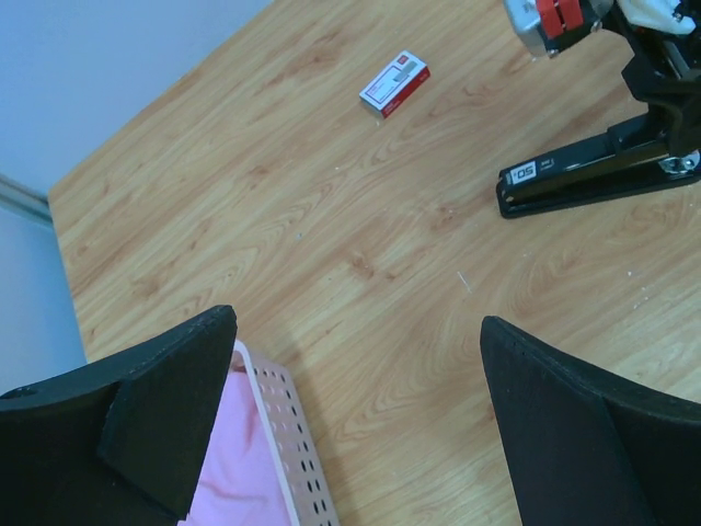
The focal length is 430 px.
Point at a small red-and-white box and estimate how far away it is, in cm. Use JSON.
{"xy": [394, 83], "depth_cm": 44.6}
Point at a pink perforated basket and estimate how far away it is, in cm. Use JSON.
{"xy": [283, 422], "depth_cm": 32.4}
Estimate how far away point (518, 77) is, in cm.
41.4
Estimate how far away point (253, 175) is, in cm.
49.3
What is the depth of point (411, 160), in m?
0.426
